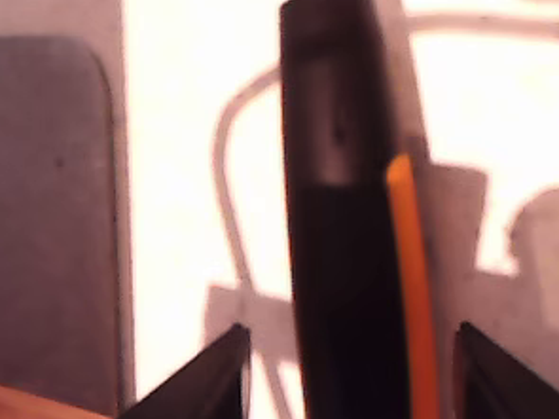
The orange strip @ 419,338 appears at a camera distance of 0.142 meters.
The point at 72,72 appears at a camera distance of 0.210 meters.
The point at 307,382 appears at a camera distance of 0.148 meters.
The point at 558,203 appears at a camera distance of 0.144 meters.
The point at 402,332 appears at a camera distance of 0.140 meters.
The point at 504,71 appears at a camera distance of 0.150 meters.
